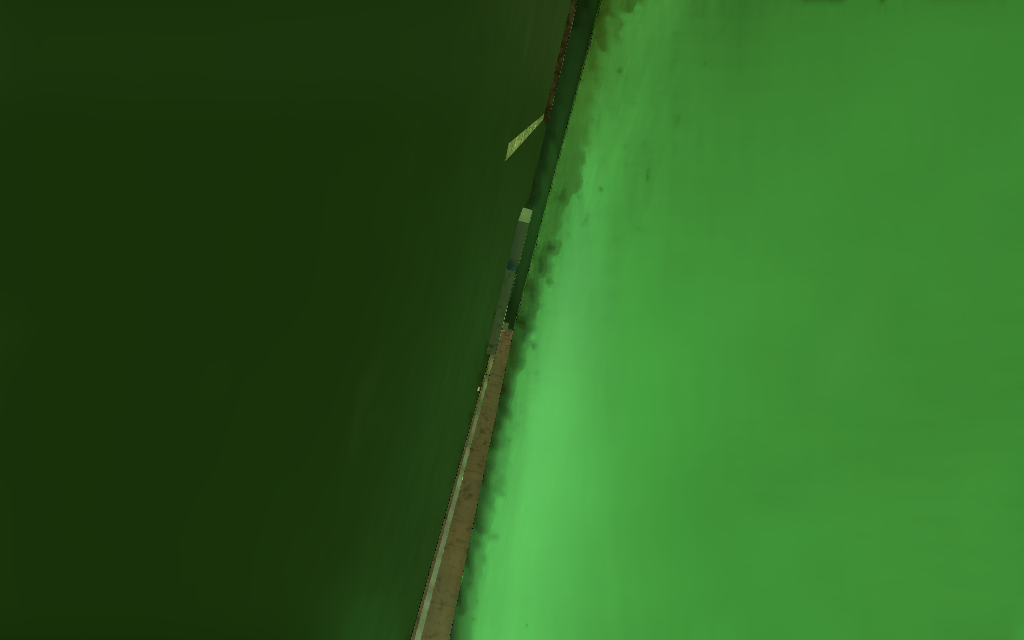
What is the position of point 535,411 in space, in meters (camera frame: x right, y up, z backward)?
(0.046, -0.180, -0.823)

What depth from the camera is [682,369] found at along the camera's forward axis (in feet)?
0.755

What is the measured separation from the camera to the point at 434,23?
0.175 m

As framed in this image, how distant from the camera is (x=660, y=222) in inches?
13.18

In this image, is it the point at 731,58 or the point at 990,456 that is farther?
the point at 731,58

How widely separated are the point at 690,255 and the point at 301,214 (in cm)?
22.2

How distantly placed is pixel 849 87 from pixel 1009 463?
0.136m

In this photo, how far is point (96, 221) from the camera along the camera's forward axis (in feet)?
0.193

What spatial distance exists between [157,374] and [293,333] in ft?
0.152

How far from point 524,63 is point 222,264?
22.72 inches

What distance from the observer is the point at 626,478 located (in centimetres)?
27.1

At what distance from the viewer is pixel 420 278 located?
0.877 ft

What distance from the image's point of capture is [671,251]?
0.293 meters

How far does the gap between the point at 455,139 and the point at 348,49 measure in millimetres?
159

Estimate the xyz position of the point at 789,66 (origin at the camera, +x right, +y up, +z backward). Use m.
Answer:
(0.131, 0.120, -0.198)

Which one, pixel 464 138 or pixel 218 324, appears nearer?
pixel 218 324

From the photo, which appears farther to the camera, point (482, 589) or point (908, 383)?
point (482, 589)

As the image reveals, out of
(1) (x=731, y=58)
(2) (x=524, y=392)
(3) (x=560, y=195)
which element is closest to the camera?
(1) (x=731, y=58)

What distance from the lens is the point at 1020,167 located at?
91 millimetres

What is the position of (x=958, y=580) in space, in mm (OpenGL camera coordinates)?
(89, -52, -84)

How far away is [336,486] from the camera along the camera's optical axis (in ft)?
0.660

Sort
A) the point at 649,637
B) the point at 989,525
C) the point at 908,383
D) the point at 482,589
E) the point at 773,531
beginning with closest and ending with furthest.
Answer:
the point at 989,525 → the point at 908,383 → the point at 773,531 → the point at 649,637 → the point at 482,589

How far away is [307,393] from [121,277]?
84mm
